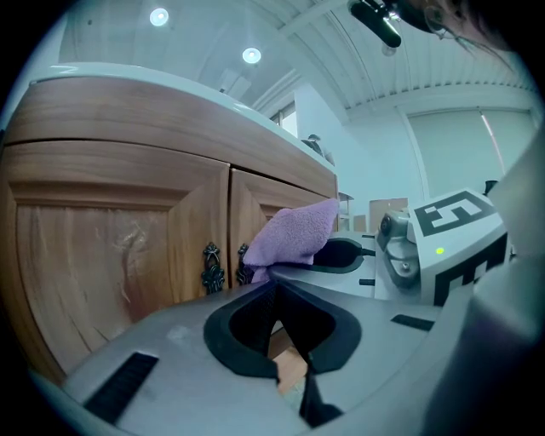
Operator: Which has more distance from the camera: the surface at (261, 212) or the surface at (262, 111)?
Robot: The more distant is the surface at (262, 111).
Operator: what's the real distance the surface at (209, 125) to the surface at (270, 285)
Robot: Roughly 16.0cm in a straight line.
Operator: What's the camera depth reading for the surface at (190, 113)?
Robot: Roughly 9.1cm.
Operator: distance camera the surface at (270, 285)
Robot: Roughly 9.5cm.
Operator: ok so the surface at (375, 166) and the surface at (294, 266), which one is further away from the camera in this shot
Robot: The surface at (375, 166) sits farther back.
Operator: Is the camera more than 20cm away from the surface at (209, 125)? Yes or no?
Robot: No
